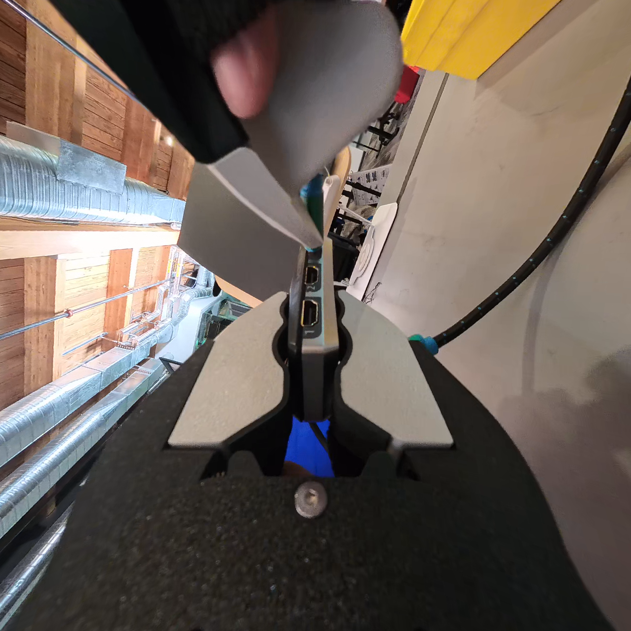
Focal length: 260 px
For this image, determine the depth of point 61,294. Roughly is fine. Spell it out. two hundred ninety-two centimetres
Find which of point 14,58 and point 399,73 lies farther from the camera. point 14,58
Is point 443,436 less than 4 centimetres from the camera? no
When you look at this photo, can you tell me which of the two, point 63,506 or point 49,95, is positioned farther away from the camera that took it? point 63,506
